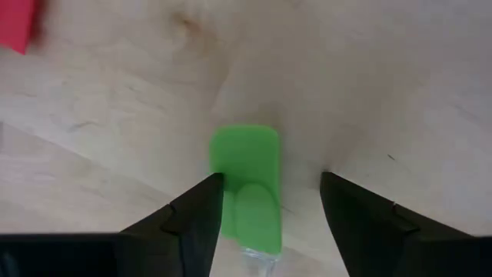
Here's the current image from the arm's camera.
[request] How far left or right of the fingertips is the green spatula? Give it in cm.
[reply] My estimate is 1.0 cm left.
